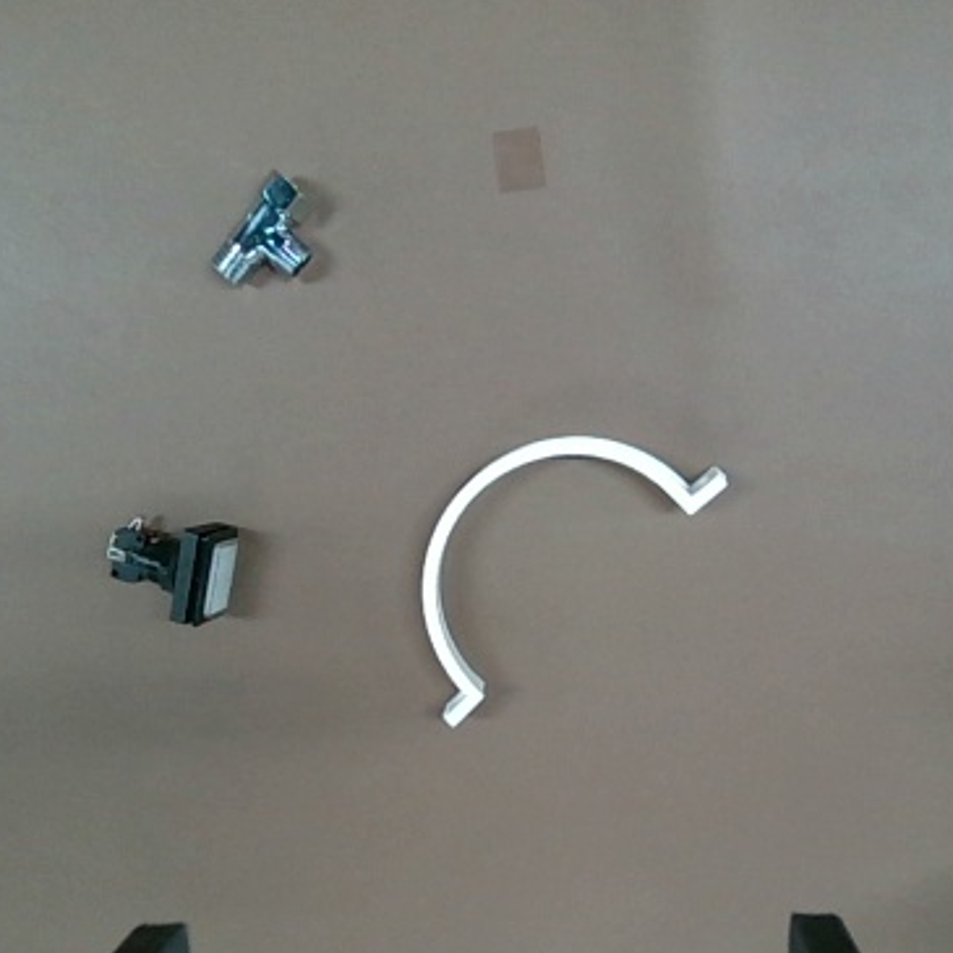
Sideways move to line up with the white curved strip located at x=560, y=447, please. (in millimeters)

10 mm right.

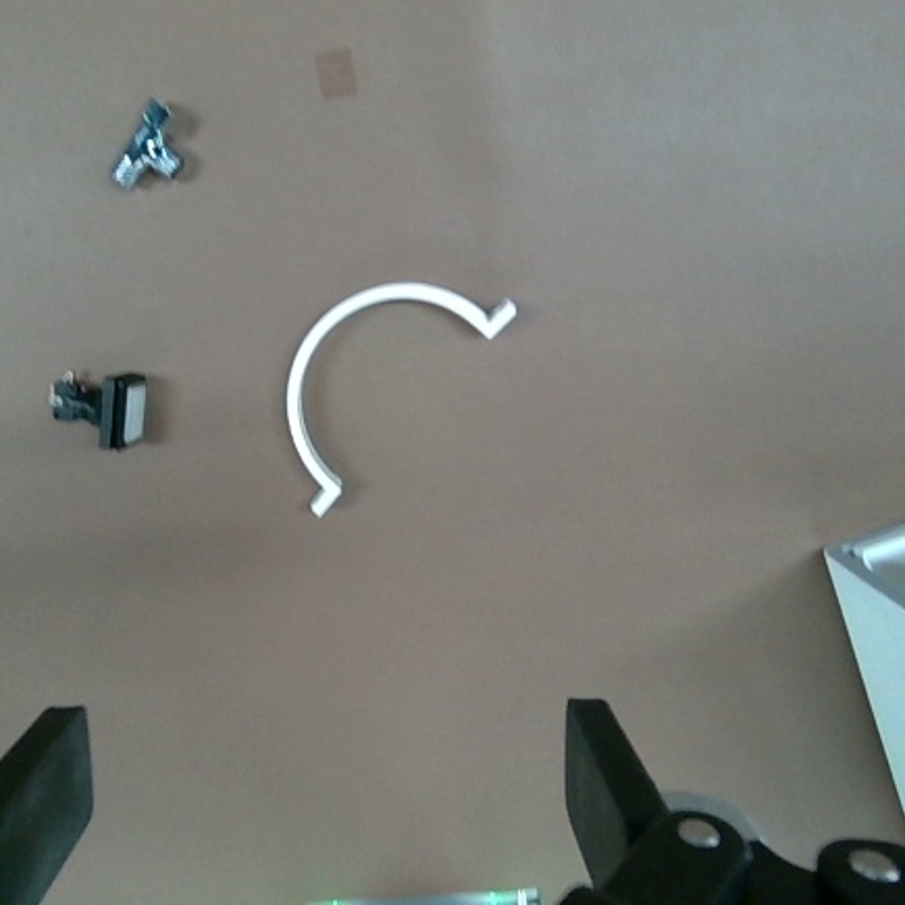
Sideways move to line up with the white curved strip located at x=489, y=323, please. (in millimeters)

82 mm right.

